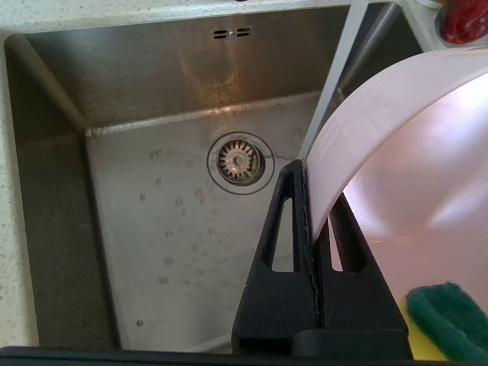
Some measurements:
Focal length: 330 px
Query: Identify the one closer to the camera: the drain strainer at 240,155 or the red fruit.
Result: The red fruit.
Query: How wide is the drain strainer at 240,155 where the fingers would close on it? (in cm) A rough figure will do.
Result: 12 centimetres.
